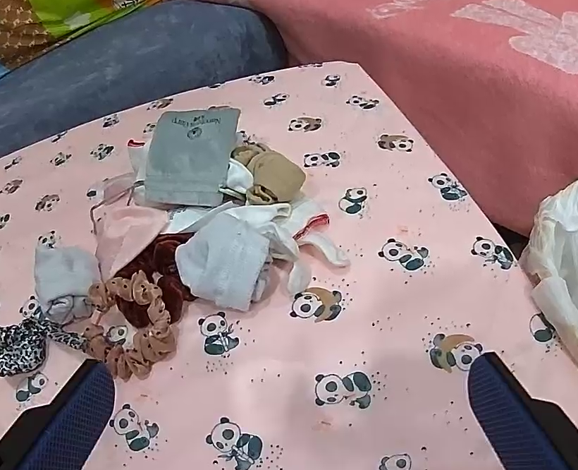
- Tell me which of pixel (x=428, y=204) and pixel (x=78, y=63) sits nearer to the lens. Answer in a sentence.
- That's pixel (x=428, y=204).
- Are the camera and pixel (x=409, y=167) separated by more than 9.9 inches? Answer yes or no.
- yes
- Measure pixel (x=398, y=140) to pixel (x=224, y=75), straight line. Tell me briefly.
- Close to 20 inches.
